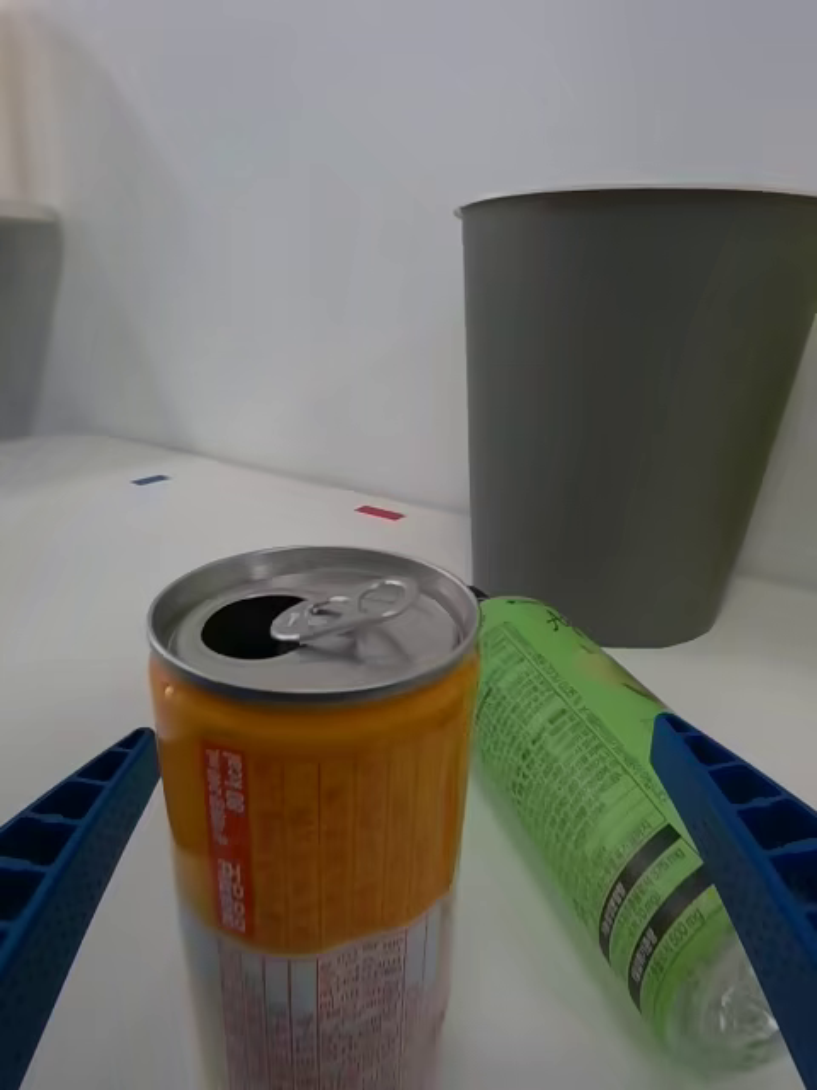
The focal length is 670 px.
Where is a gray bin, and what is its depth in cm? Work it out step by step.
Pixel: (625, 399)
Opposite edges: (639, 189), (639, 644)
Size in the image = 644 − 189 = 455 px
Real size ≈ 22.9 cm
Depth = focal length × real size / size in the image = 670 × 22.9 / 455 = 33.7 cm
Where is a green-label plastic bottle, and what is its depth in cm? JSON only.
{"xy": [565, 736], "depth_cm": 20.4}
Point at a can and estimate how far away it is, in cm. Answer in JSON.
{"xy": [314, 755], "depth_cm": 8.5}
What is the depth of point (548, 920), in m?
0.207
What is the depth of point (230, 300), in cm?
67.7
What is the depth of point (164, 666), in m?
0.093
